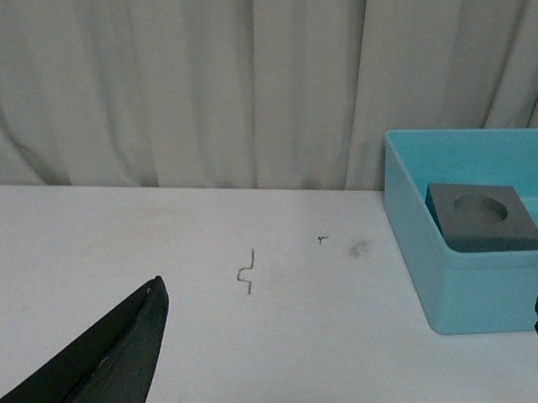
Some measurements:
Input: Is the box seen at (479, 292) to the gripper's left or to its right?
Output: Right.
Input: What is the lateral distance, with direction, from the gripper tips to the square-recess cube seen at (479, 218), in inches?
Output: Right 6.5 in.
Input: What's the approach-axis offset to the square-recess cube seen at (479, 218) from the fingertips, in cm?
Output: 28.8 cm.
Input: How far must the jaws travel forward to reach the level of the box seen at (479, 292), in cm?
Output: 20.2 cm.
